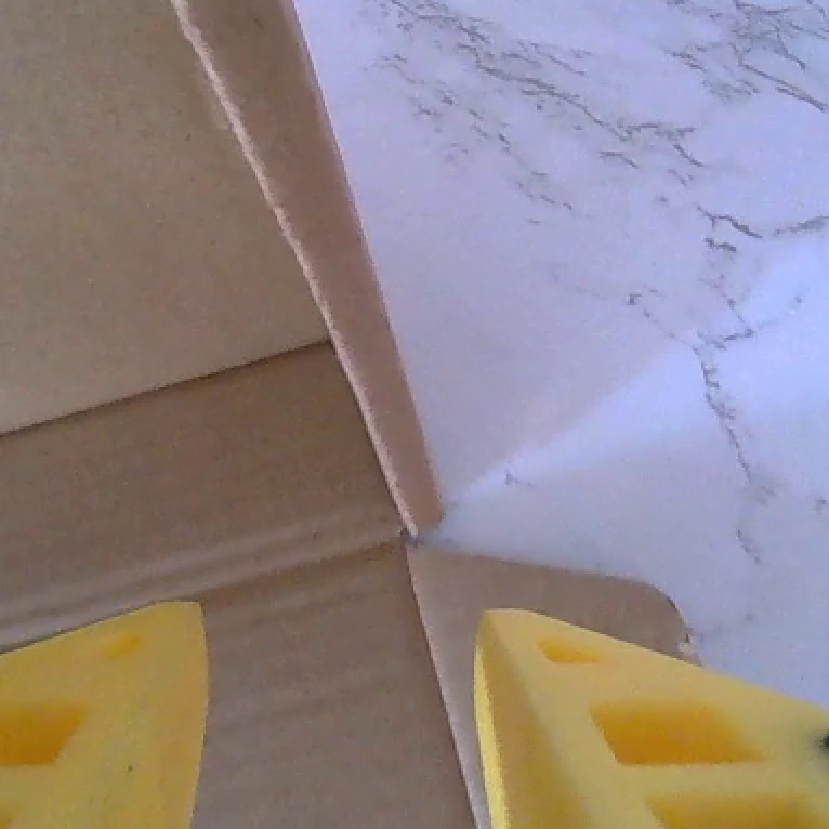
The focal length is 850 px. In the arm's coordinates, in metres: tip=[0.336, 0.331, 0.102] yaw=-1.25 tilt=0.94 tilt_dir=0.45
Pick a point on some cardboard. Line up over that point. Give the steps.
Cardboard: at (22, 356)
Where the gripper would land: (420, 707)
Offset right in the picture ≈ -0.073 m
Offset up in the picture ≈ 0.062 m
Picture right, in the arm's axes = (cos(yaw), sin(yaw)) = (cos(-1.25), sin(-1.25)) = (0.315, -0.949)
Picture up, in the arm's axes = (-sin(yaw), cos(yaw)) = (0.949, 0.315)
Move = offset right * picture right + offset up * picture up = -0.073 * (0.315, -0.949) + 0.062 * (0.949, 0.315) = (0.036, 0.089) m
Target = tip + move = (0.336, 0.331) + (0.036, 0.089) = (0.372, 0.420) m
Distance to move = sqrt(0.036^2 + 0.089^2) = 0.096 m
Already lined up (within 0.02 m)? 0.096 >= 0.02, so no
